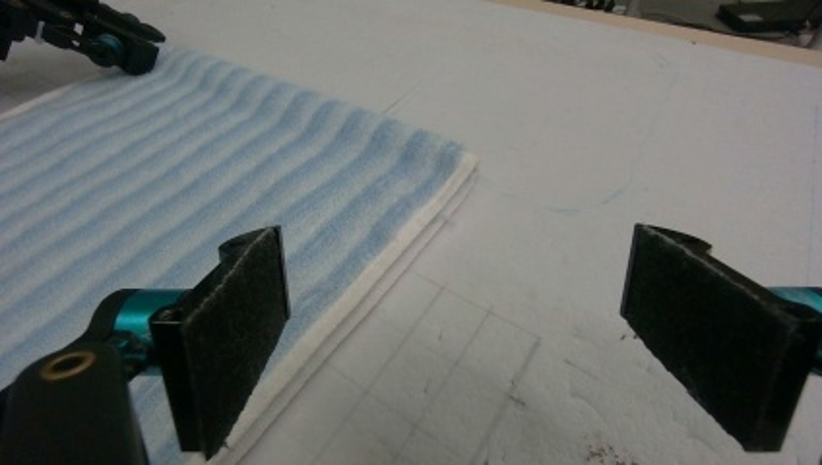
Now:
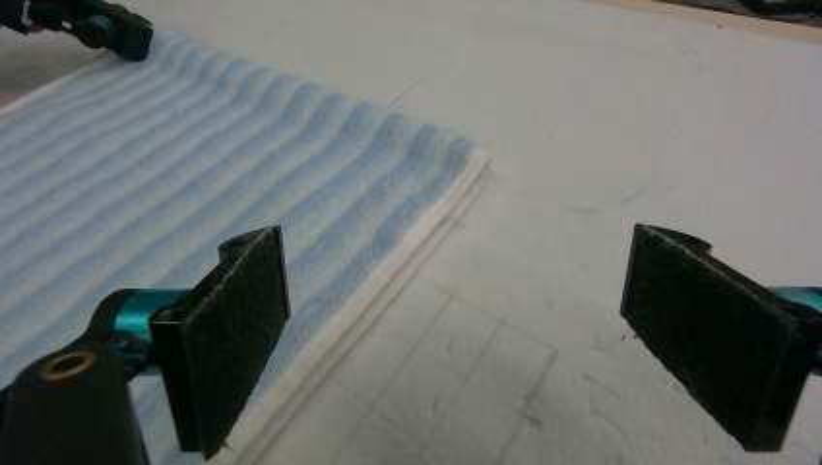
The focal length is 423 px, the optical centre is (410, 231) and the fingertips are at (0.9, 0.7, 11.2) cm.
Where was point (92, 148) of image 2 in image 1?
[95, 149]
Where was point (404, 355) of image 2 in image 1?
[397, 342]
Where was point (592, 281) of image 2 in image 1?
[573, 276]
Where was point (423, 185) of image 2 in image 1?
[416, 186]
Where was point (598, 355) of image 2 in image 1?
[578, 342]
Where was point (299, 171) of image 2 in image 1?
[297, 172]
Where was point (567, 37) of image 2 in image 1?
[551, 50]
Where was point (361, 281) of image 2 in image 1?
[357, 274]
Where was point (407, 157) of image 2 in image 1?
[401, 160]
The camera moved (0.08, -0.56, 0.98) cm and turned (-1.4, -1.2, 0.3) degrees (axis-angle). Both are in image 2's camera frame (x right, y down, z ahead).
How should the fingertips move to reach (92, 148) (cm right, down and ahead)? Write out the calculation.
Match in image 1: (95, 149)
Lens distortion: small
Corrected for the turn = (95, 149) rotated by (1.4, 1.2, -0.3) degrees = (107, 141)
Parallax in x = 107 − 92 = 15 px
Pixels from centre = 107 − 410 = -303 px
Depth = (focal length × move right − pixels from centre × move ahead) / parallax = (423 × 0.08 − (-303) × 0.98) / 15 = (33.84 − (-296.94)) / 15 = 330.78 / 15 = 22.1 cm
Right of the camera ≈ -16.8 cm
Down from the camera ≈ -4.4 cm
Offset = (right, down, depth) − fingertips = (-16.8, -4.4, 22.1) − (0.9, 0.7, 11.2) = (-17.7, -5.1, 10.9) cm
If I closed now, would that point be between the fingertips? no
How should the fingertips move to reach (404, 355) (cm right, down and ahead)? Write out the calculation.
Match in image 1: (397, 342)
Lens distortion: small
Corrected for the turn = (397, 342) rotated by (1.4, 1.2, -0.3) degrees = (406, 331)
Parallax in y = 331 − 355 = -24 px
Pixels from centre = 331 − 231 = 100 px
Depth = (focal length × move down − pixels from centre × move ahead) / parallax = (423 × (-0.56) − 100 × 0.98) / (-24) = (-236.88 − 98) / (-24) = -334.88 / (-24) = 14.0 cm
Right of the camera = (x − centre x) × depth / focal length = (404 − 410) × 14.0 / 423 = -0.2 cm
Down from the camera = (y − centre y) × depth / focal length = (355 − 231) × 14.0 / 423 = 4.1 cm
Offset = (right, down, depth) − fingertips = (-0.2, 4.1, 14.0) − (0.9, 0.7, 11.2) = (-1.1, 3.4, 2.8) cm
If I closed now, would that point be between the fingertips? no
